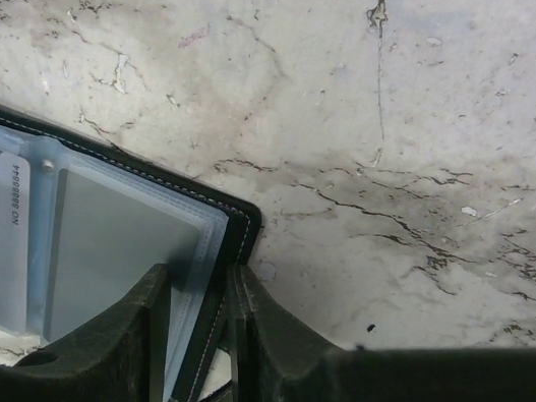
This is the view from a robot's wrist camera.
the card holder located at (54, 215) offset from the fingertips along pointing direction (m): 0.02
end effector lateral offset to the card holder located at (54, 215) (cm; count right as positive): -5
